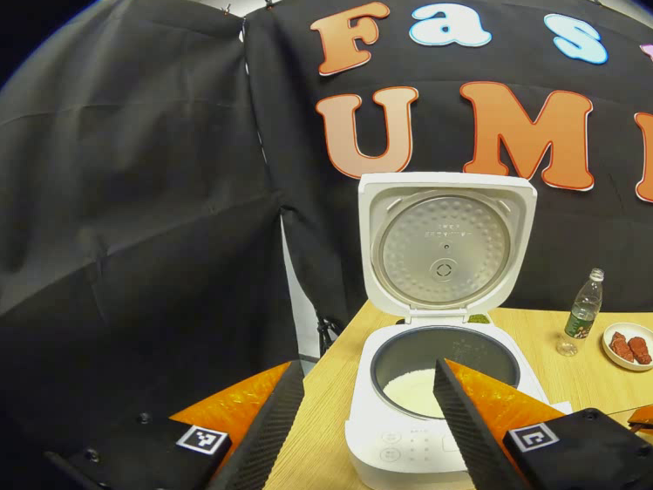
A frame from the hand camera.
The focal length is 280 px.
- Relative to the camera, is pixel [358, 307] farther off than pixel [173, 304]? (Y/N)
- Y
- How far does the camera sit from pixel [202, 199] (centimeters)?
- The estimated depth of pixel [202, 199] from the camera is 74.9 cm.
- From the camera, how far is pixel [235, 302] (centimeters)?
- From where the picture was taken, pixel [235, 302] is about 86.5 cm away.
- What is the distance between the camera and pixel [247, 289] (centimeters)?
- The camera's distance to pixel [247, 289] comes out to 91.7 cm.
- Distance, pixel [275, 390] to pixel [248, 78] (centimeters)?
- Pixel [248, 78] lies at a distance from pixel [275, 390] of about 118.9 cm.
- Now find how far pixel [173, 304] is from pixel [235, 302]. (in centimeters)
- The straight-line distance between pixel [235, 302] and pixel [173, 304] is 24.4 cm.
- distance from pixel [247, 289] to pixel [358, 307] (centimeters)?
- From pixel [247, 289] to pixel [358, 307] it is 47.2 cm.
- the depth at pixel [248, 78] (centimeters)?
- The distance between the lens and pixel [248, 78] is 90.2 cm.
